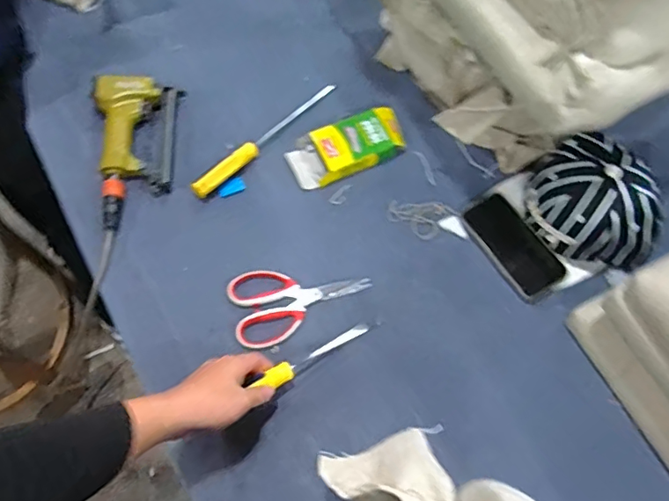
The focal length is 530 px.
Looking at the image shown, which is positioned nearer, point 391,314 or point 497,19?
point 497,19

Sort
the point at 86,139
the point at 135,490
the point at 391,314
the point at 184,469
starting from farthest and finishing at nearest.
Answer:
the point at 135,490 → the point at 86,139 → the point at 391,314 → the point at 184,469

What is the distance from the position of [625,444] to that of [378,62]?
66.3 centimetres

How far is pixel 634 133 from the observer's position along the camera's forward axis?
0.849m

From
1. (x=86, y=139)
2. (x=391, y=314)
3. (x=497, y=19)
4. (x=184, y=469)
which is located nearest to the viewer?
(x=497, y=19)

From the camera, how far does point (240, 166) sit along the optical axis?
2.632 feet

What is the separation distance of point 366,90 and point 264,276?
0.359 metres

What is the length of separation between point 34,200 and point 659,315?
1.348 metres

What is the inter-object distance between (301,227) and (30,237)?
1022 mm

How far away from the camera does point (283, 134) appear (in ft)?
2.735

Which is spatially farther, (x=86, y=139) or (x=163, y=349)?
(x=86, y=139)

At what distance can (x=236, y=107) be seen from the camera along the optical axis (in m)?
0.857

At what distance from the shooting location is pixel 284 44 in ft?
3.031

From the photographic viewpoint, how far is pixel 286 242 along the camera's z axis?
76.2cm

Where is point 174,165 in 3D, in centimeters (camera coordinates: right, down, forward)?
(-24.2, -12.9, 80.1)

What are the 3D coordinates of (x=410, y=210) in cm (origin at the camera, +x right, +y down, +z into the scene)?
(11.3, -5.9, 78.3)

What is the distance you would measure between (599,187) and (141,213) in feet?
2.069

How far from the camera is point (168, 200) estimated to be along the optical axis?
78.5 cm

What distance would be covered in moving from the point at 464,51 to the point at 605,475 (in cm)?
56.9

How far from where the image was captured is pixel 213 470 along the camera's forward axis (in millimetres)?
644

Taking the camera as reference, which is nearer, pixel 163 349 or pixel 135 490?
pixel 163 349

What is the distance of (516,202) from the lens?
2.590ft

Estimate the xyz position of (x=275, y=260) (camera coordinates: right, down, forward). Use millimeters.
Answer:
(-83, 14, 749)
